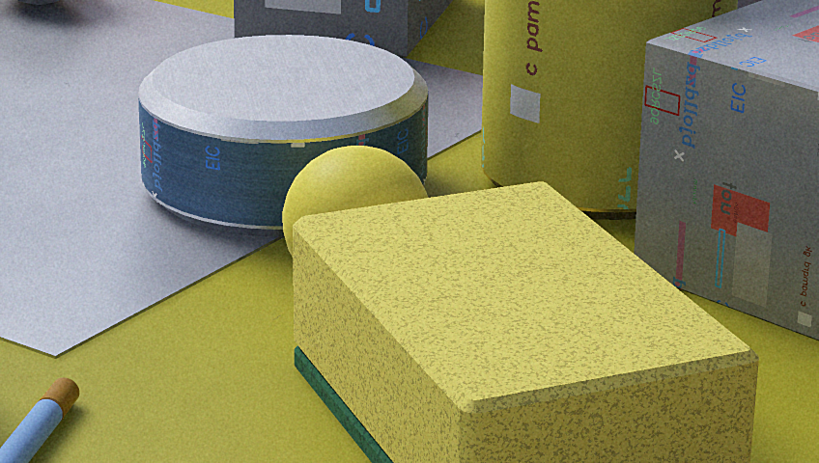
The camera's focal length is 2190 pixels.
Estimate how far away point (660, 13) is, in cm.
61.0
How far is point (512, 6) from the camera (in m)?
0.624
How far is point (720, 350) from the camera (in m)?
0.467
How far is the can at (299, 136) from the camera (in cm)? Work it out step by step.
Real size ≈ 8.3 cm
Edge pixels: (140, 136), (427, 136)
Size in pixels = 427 - 140 = 287 px
Depth = focal length · real size / size in pixels = 2190 · 8.3 / 287 = 63.3 cm
